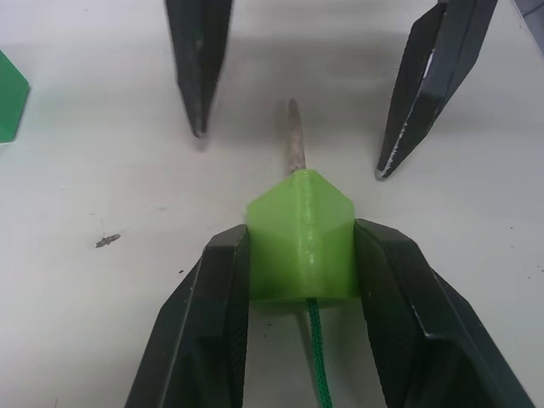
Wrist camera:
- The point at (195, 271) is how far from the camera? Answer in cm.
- 7.1 centimetres
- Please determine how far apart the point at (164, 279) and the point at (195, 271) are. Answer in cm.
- 3.3 centimetres
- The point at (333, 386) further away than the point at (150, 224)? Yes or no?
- no
